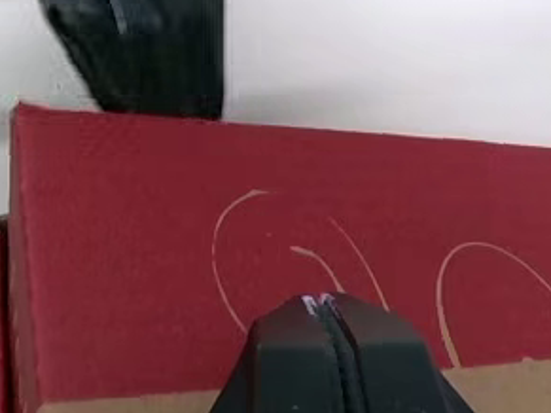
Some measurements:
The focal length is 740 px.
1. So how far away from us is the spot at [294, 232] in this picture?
11.6 cm
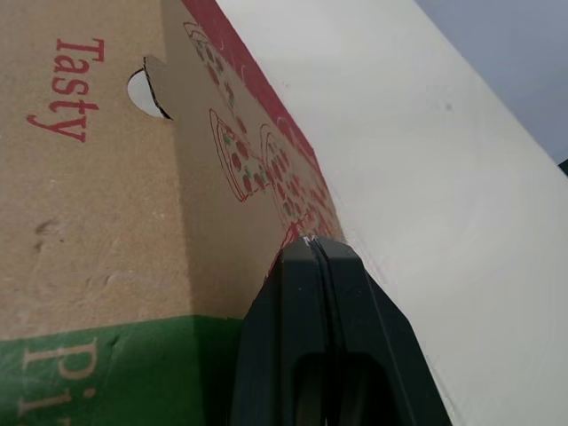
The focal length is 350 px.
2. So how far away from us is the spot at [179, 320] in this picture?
6.7 cm
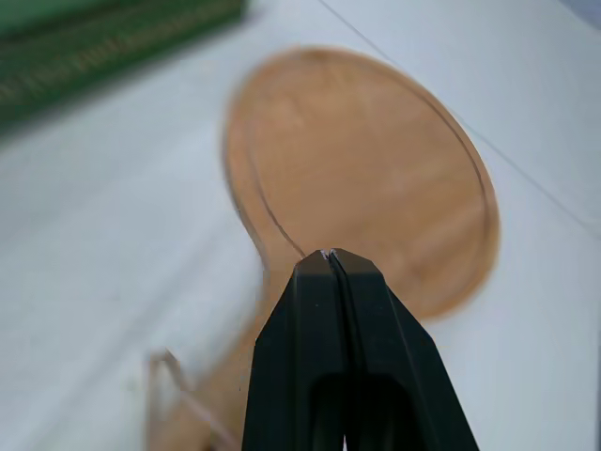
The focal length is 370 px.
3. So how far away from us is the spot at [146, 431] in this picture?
14.7 cm
